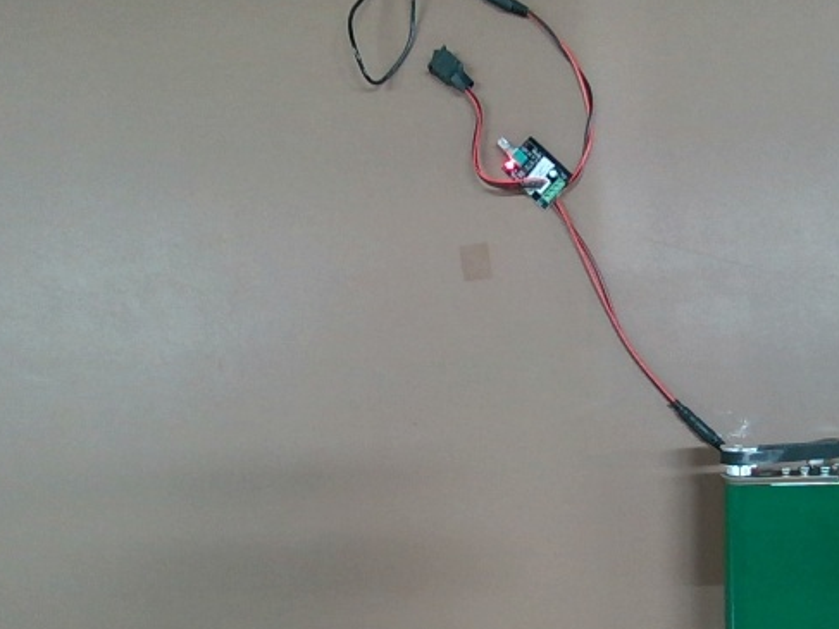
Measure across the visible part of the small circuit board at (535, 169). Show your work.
Actual size ≈ 6.3 cm
Opposite edges: (506, 140), (559, 193)
Size in pixels = √((559 − 506)² + (193 − 140)²) = 75 px
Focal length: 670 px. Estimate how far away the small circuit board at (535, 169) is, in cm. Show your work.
Distance = focal length × actual size / size in pixels = 670 × 6.3 / 75 = 56.3 cm
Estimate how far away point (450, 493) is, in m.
0.57
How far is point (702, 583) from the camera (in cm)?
56.3
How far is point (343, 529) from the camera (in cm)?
57.3
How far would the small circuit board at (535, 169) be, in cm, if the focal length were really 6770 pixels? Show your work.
Distance = focal length × actual size / size in pixels = 6770 × 6.3 / 75 = 568.7 cm
